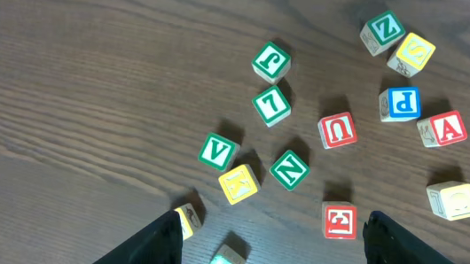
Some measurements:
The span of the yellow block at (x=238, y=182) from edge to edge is 0.034 m.
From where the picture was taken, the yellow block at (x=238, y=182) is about 0.282 m away.
